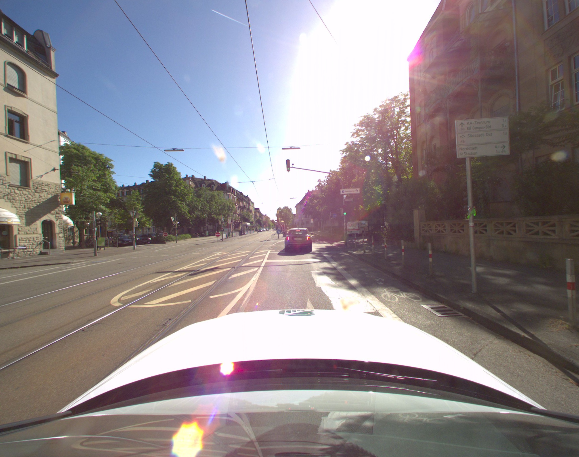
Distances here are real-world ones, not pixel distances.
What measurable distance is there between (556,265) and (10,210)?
28.5m

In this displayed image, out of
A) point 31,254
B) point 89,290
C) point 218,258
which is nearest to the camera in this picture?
point 89,290

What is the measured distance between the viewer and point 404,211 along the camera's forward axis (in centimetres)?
1256

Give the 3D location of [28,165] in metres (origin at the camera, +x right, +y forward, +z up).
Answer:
(-20.26, 16.59, 4.67)

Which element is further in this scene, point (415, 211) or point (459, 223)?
point (415, 211)

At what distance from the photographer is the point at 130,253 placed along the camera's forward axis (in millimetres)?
18007

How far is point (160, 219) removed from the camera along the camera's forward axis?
3833 cm

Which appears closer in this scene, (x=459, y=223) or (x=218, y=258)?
(x=459, y=223)

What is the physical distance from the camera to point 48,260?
14.1m

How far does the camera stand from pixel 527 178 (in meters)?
7.13

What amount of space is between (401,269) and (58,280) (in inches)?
467

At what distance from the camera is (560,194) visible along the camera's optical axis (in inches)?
264

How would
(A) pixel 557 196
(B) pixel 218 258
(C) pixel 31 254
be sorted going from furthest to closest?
(C) pixel 31 254, (B) pixel 218 258, (A) pixel 557 196

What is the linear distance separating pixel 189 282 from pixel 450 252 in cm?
997

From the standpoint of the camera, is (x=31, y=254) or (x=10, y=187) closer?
(x=10, y=187)

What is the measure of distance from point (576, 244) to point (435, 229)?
16.0ft

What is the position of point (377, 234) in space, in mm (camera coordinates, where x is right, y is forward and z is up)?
(6938, 17857, -572)

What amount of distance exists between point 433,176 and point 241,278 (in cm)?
1847

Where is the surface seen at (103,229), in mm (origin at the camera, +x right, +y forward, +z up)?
(-40706, 46457, -589)

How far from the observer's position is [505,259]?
6.85m

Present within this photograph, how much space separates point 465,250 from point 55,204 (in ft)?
93.5

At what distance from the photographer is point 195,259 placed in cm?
1122

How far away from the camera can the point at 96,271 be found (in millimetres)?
9287
